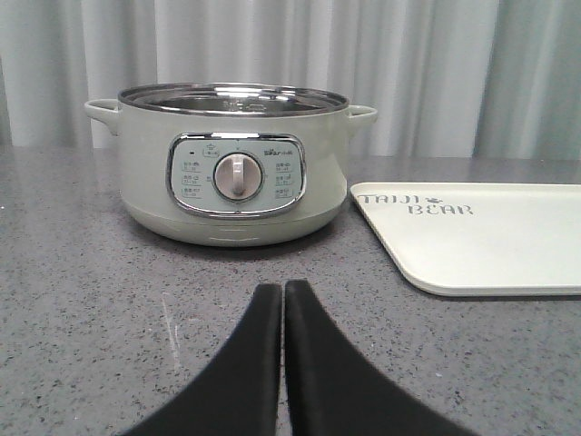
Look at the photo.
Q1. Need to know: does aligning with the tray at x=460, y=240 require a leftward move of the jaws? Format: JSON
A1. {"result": false}

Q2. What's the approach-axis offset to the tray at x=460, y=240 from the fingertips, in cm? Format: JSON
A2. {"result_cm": 31.3}

